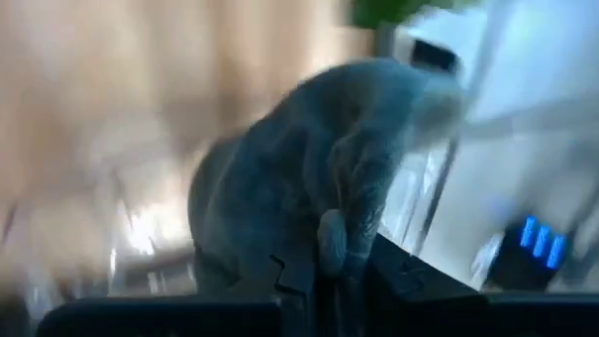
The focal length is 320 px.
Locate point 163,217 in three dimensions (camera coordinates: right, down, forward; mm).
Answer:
(-122, 44, 289)

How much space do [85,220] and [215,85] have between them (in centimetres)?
15.4

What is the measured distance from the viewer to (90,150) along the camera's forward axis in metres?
0.24

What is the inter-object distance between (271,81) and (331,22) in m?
0.07

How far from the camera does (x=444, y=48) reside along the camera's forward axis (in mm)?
326

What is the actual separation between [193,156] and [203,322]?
0.25 m

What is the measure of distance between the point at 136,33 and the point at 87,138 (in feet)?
0.27

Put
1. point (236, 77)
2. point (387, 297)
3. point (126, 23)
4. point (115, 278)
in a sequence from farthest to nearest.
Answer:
point (115, 278) → point (236, 77) → point (126, 23) → point (387, 297)

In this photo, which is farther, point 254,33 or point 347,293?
point 254,33

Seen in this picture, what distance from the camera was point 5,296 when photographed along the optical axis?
0.879 feet

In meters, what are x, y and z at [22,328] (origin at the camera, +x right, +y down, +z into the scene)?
(-0.237, 0.136, 0.273)

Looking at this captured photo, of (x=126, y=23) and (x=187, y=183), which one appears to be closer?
(x=126, y=23)

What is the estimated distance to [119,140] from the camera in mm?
241

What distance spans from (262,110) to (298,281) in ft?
0.76

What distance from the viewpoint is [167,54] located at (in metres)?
0.22

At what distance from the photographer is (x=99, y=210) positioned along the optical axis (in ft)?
0.86

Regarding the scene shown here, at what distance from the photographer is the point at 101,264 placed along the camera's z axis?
0.959 feet

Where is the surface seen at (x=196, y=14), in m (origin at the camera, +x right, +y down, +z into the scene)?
(-0.070, -0.104, 0.218)

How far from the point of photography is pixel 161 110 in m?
0.24

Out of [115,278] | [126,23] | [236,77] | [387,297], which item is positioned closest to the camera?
[387,297]

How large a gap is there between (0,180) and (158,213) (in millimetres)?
108

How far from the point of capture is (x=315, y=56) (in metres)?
0.27

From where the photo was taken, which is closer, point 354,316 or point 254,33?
point 354,316
